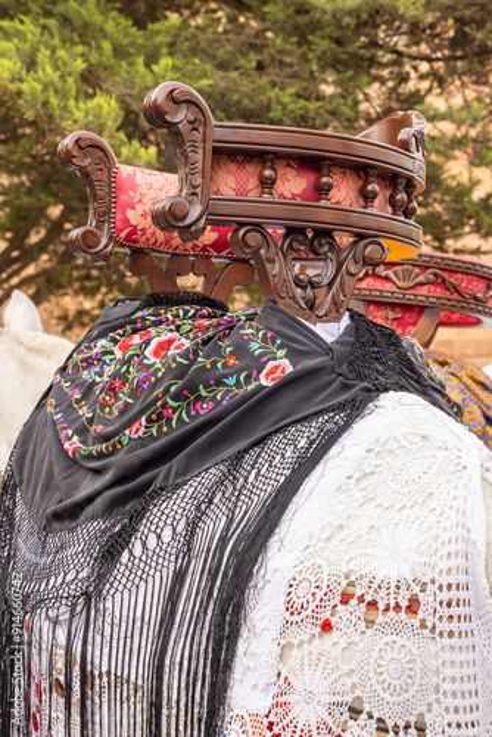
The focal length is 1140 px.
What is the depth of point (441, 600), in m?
1.313
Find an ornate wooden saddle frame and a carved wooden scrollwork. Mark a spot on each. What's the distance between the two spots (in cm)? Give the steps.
Ornate wooden saddle frame: at (259, 210), depth ≈ 161.4 cm
Carved wooden scrollwork: at (189, 156), depth ≈ 157.4 cm
Gap in the image plane ≈ 11.9 cm
Depth gap = 161.4 − 157.4 = 4.0 cm
Distance = √(gap in the image plane² + depth gap²) = √(11.9² + 4.0²) = 12.6 cm
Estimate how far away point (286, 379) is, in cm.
152.9
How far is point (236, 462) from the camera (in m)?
1.498
